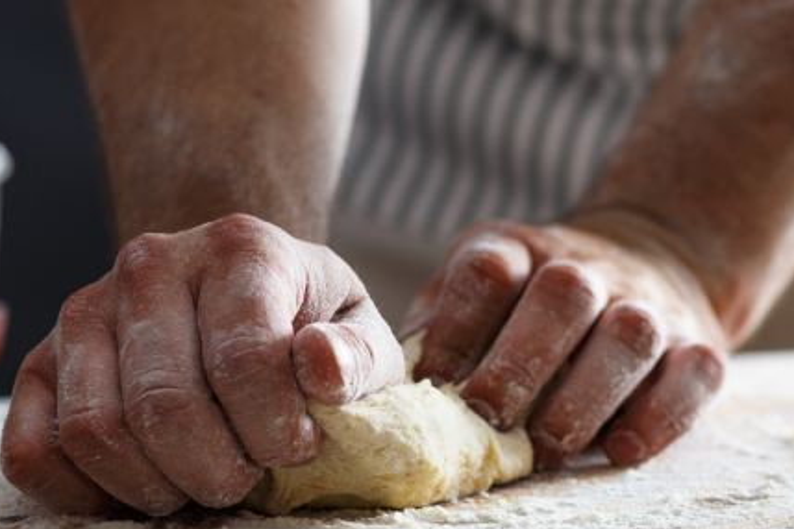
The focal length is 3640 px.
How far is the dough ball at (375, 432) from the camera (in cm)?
97.2
